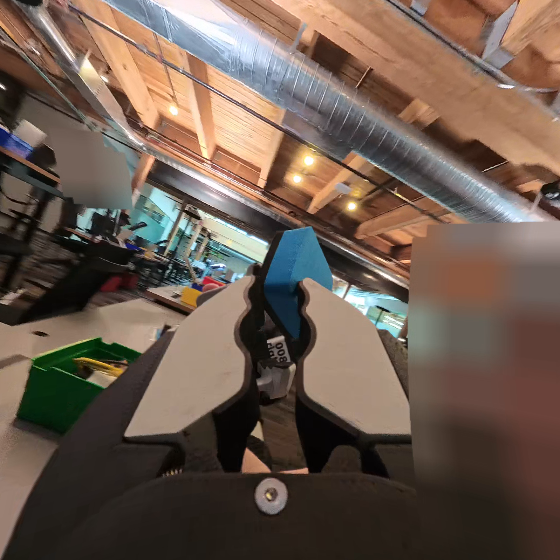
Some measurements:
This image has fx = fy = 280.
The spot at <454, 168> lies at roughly 2.54 metres from the camera.
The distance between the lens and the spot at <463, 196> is 2.67 metres.
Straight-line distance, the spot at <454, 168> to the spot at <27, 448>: 3.10 metres.
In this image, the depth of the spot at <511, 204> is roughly 2.68 metres.
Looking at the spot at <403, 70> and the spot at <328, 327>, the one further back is the spot at <403, 70>.
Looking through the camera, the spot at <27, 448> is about 0.39 metres away.
